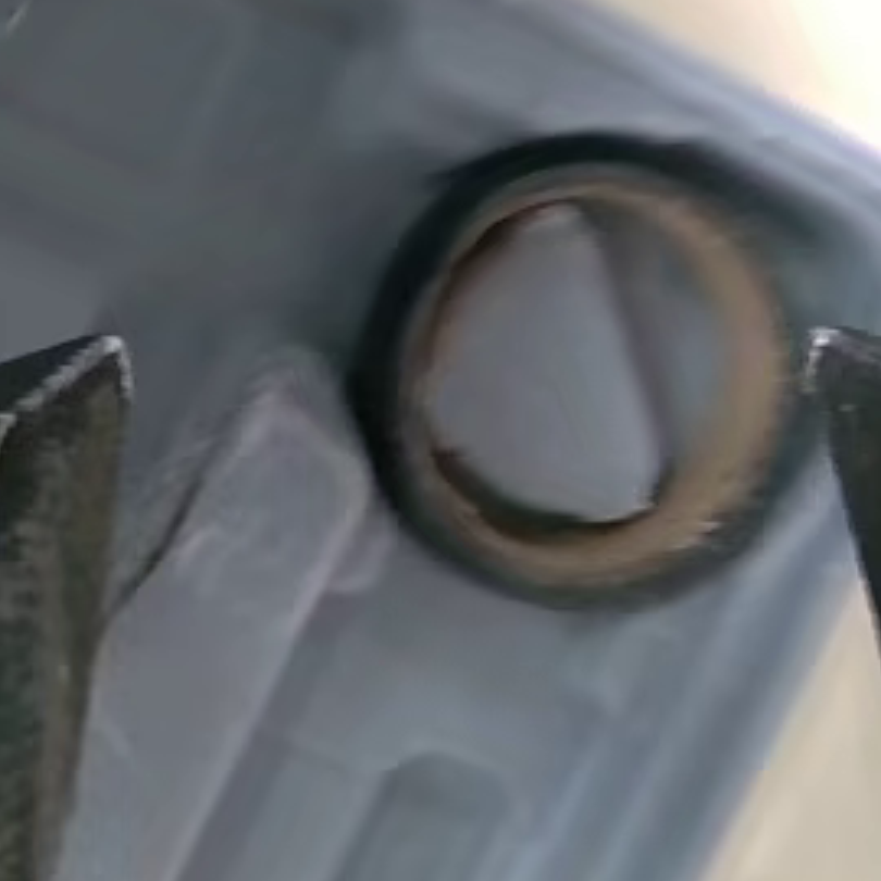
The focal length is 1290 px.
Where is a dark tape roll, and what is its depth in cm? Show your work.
Location: (559, 559)
Edge pixels: (575, 138), (575, 605)
Apparent span = 605 − 138 = 467 px
Real span ≈ 4.3 cm
Distance = focal length × real span / apparent span = 1290 × 4.3 / 467 = 11.9 cm
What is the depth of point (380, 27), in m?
0.114
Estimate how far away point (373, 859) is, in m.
0.124
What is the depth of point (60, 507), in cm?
8.3
